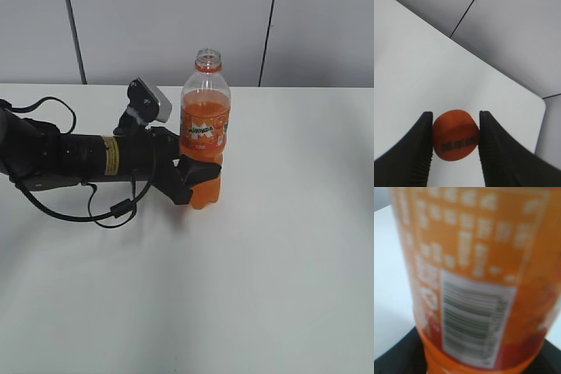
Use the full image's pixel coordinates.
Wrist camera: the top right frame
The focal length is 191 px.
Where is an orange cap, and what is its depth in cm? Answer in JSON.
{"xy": [455, 134], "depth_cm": 10.8}
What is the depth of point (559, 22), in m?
0.478
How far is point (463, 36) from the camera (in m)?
0.722
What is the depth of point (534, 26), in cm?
52.7
